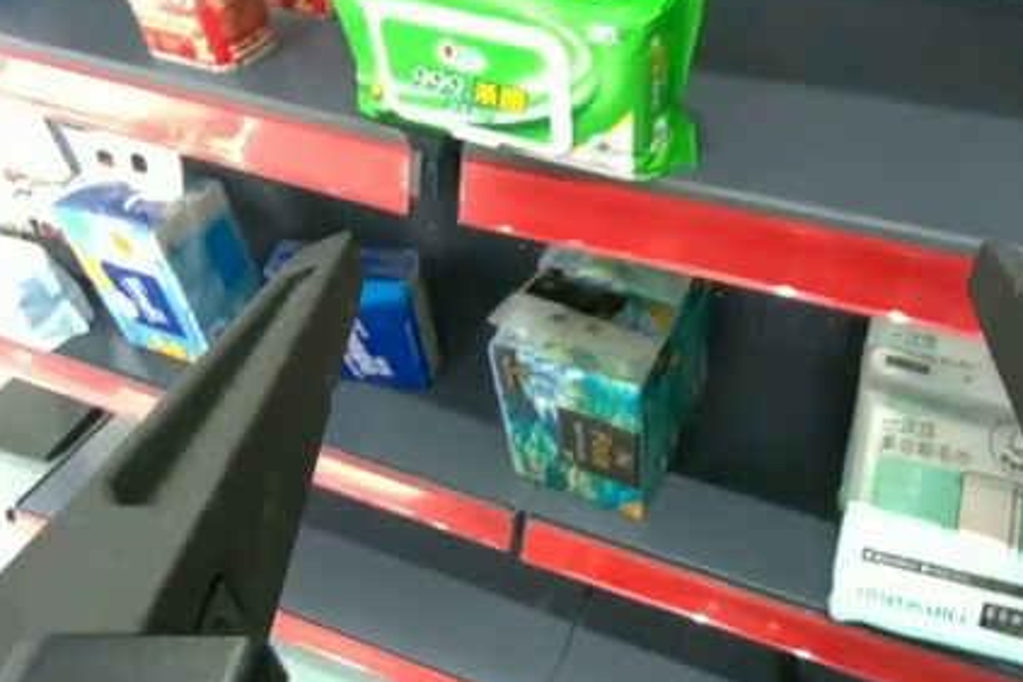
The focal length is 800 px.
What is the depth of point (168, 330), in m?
0.85
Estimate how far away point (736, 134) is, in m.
0.47
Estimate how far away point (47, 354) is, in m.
0.93
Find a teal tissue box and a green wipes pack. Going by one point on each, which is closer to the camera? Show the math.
Teal tissue box: pixel (600, 385), depth ≈ 60.7 cm
Green wipes pack: pixel (516, 32), depth ≈ 37.9 cm
Compare the depths: 37.9 < 60.7
Closer to the camera: green wipes pack
